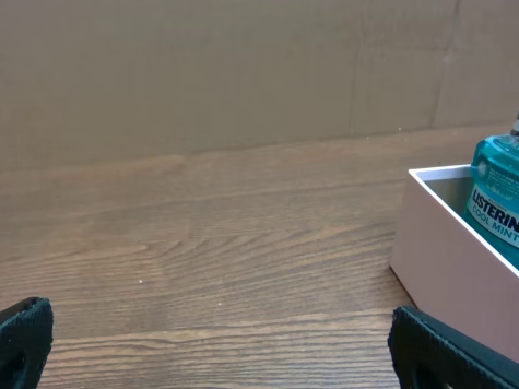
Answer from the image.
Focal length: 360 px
How far past the fingertips, in the pointing direction, is the blue mouthwash bottle?
A. 3.0 cm
B. 13.3 cm
C. 4.9 cm
D. 8.1 cm
B. 13.3 cm

Exercise: find the lateral displacement from the fingertips to the blue mouthwash bottle.
A. right: 19.7 cm
B. left: 19.7 cm
A. right: 19.7 cm

